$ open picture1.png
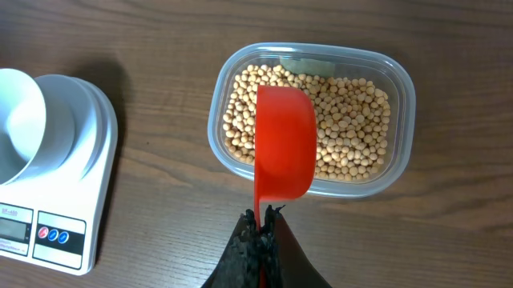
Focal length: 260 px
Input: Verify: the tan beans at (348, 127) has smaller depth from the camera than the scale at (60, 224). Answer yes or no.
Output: Yes
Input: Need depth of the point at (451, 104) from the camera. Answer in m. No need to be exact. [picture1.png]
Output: 0.26 metres
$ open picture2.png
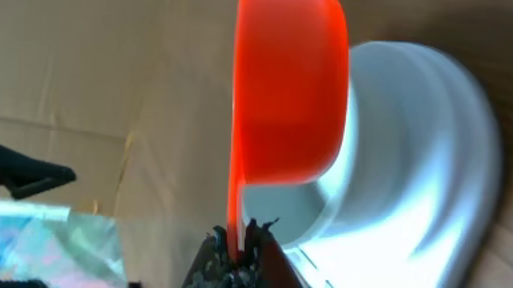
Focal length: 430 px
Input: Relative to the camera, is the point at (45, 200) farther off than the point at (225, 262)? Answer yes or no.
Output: Yes
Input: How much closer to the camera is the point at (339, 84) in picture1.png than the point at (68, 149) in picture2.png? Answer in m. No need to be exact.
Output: 0.77 metres
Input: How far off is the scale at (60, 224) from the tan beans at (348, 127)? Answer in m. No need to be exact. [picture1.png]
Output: 0.32 metres
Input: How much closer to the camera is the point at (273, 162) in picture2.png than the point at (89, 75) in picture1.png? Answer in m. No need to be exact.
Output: 0.24 metres
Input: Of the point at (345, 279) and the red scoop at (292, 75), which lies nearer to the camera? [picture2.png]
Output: The red scoop at (292, 75)
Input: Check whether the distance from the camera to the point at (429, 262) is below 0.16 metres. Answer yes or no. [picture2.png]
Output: No
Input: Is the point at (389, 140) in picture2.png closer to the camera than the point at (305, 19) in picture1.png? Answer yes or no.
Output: Yes
